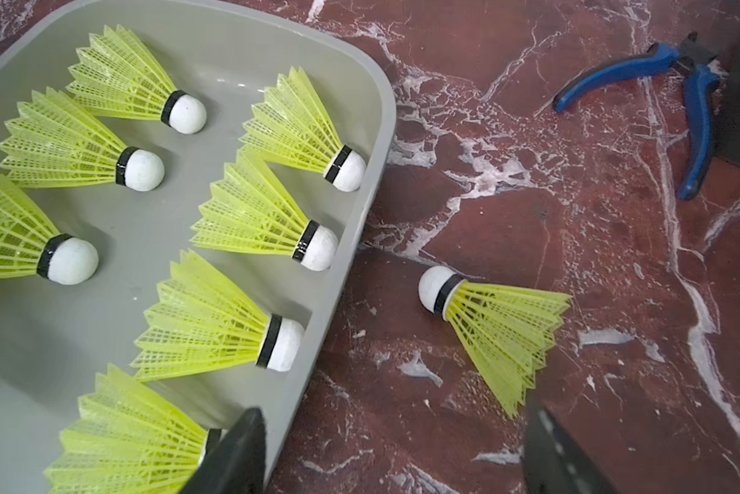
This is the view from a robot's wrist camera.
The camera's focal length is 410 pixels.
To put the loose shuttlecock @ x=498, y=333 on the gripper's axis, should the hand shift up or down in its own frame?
Down
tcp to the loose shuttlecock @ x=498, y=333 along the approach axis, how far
3.8 inches
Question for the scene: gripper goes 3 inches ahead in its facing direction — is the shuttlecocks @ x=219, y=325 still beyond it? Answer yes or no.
Yes
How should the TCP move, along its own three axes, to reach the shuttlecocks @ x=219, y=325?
Left: 3.5 inches, down: 2.4 inches and forward: 3.7 inches
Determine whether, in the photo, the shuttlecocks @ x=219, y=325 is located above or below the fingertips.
Above
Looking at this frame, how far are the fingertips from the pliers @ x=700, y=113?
12.8 inches
